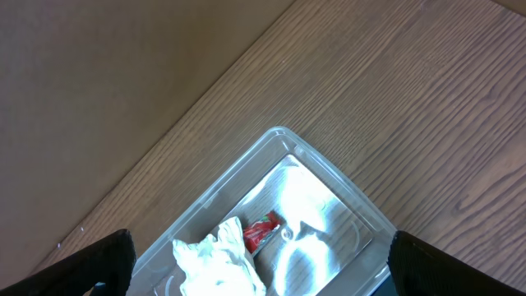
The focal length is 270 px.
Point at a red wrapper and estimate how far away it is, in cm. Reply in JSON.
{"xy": [258, 231], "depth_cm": 33.7}
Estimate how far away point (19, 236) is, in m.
0.374
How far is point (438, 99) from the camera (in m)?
0.352
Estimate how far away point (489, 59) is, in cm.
34.6
